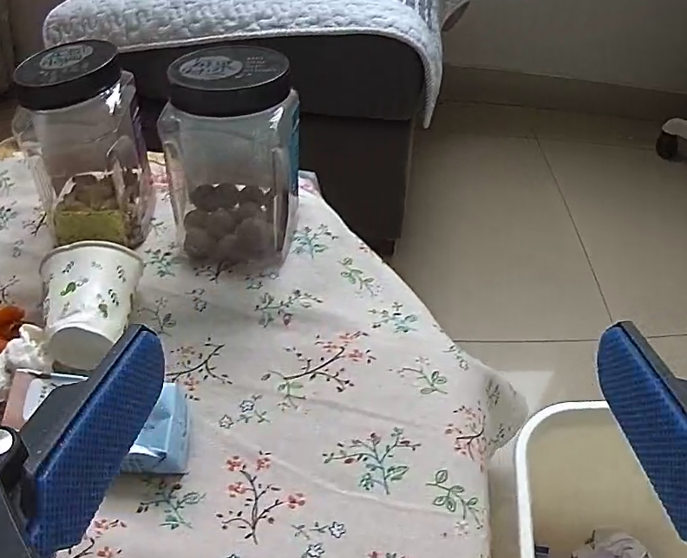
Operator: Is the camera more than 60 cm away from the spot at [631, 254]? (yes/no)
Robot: Yes.
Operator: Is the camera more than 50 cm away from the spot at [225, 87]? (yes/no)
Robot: No.
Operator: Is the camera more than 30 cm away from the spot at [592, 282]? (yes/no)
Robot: Yes.
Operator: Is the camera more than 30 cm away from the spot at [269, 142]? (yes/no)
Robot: Yes.
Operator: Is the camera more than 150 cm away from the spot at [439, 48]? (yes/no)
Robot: No.
